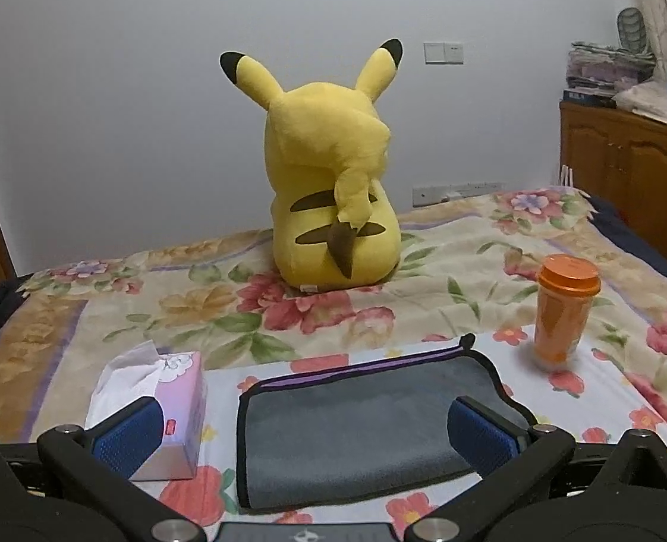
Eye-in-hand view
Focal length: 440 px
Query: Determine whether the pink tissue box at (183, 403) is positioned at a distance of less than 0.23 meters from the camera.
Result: No.
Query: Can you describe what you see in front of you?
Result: A yellow plush toy with its back turned sits on a flowery bedspread, with a tissue box, a grey mat with black edging and an orange lidded cup in front of it.
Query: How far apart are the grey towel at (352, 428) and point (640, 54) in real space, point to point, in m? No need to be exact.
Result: 1.95 meters.
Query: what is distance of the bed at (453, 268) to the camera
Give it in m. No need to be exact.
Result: 0.81 meters.
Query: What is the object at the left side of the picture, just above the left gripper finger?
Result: A pink tissue box.
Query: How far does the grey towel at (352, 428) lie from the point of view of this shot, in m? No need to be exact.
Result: 0.43 meters.
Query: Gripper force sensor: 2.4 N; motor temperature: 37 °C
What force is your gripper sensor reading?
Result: My gripper force sensor reads 2.4 N.
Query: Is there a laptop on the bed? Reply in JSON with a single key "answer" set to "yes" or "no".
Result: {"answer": "no"}
